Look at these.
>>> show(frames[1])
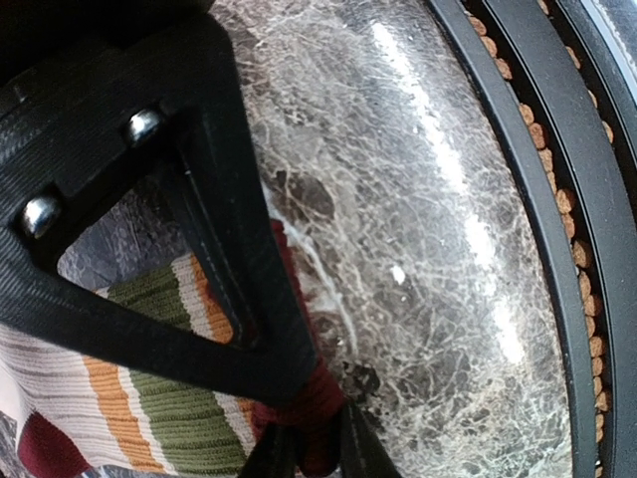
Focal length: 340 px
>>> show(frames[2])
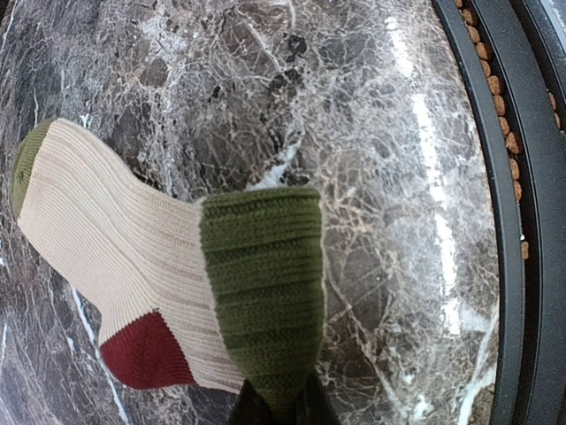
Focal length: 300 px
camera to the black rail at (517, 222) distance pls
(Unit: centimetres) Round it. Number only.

9

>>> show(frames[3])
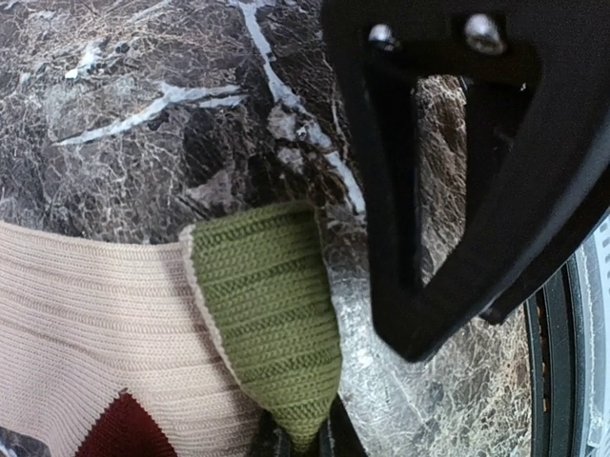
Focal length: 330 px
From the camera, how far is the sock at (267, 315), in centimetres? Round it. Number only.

7

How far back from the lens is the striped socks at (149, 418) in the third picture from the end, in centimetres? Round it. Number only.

10

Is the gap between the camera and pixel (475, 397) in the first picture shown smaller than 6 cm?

no

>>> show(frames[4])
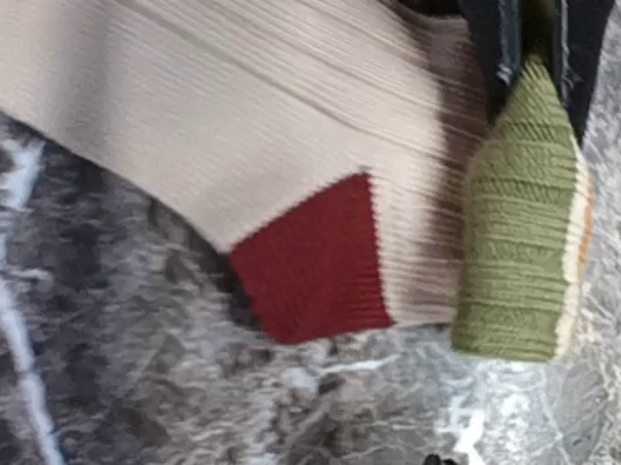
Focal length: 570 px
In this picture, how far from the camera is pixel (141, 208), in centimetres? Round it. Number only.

14

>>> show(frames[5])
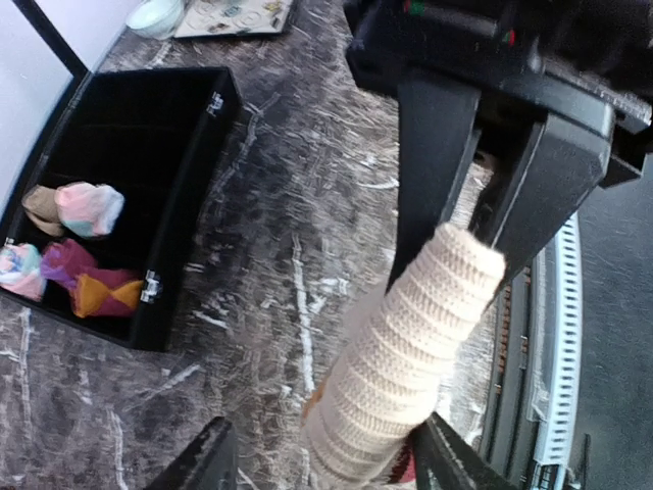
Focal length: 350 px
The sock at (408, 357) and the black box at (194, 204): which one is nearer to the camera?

sock

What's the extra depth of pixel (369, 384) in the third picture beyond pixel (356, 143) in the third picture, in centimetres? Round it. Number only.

4

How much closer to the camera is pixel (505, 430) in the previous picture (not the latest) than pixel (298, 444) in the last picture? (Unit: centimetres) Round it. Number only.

19

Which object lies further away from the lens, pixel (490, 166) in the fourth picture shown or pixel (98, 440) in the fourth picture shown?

pixel (98, 440) in the fourth picture shown

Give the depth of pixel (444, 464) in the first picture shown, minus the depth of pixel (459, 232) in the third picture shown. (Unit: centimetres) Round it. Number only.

-3

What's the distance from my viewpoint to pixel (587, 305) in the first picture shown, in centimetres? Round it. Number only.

8

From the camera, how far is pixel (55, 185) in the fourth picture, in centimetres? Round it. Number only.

14

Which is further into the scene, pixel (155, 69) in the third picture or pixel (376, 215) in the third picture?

pixel (155, 69) in the third picture

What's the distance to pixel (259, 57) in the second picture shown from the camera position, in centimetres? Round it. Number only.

11

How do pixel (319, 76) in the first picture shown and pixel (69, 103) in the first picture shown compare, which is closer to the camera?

pixel (69, 103) in the first picture shown

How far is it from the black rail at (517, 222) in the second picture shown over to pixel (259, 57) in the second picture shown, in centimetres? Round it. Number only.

12

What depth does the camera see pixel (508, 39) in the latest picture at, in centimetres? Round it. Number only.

6

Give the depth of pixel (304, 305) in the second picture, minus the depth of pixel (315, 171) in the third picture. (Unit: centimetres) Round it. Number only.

-4

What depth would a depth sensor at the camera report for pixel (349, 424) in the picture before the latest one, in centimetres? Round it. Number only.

14

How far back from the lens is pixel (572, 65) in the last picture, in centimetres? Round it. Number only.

6

